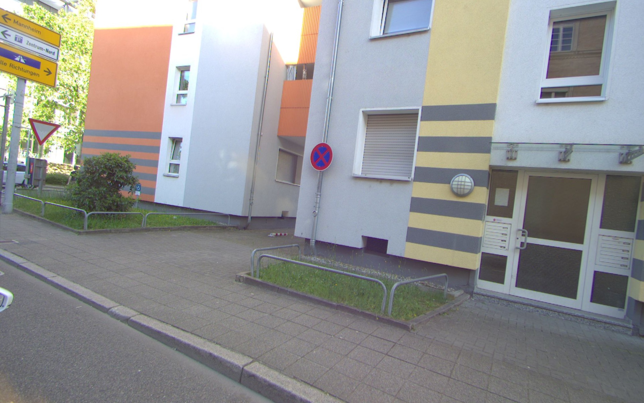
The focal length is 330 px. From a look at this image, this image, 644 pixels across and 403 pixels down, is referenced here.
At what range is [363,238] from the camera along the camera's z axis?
6846mm

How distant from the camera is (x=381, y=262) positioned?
6736mm

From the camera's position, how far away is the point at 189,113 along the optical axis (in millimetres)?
13092

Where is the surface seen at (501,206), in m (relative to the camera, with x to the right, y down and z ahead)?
(3.20, -0.07, 5.94)

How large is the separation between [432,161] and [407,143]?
0.79 metres

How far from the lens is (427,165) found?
6184 millimetres

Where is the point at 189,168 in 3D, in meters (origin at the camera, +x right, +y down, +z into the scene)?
(-5.26, -1.59, 12.99)

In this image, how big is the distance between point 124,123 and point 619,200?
16890 millimetres

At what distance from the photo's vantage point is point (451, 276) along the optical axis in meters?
6.03

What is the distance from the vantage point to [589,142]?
504cm

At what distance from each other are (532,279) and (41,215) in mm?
11963

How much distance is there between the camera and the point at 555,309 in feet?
17.3

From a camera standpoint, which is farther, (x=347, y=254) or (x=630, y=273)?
(x=347, y=254)

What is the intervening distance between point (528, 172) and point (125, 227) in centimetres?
947

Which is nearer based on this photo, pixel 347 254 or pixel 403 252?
pixel 403 252

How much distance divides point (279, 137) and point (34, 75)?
766cm

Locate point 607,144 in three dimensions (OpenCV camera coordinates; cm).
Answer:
(422, -94, 492)

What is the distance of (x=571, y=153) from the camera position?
497 centimetres

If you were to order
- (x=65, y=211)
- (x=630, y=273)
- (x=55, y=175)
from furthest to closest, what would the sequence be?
(x=55, y=175)
(x=65, y=211)
(x=630, y=273)

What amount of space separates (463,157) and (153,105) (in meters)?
13.1

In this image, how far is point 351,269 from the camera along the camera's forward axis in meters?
6.67

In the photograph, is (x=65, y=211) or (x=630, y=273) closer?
(x=630, y=273)

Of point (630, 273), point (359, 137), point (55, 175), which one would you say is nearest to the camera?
point (630, 273)
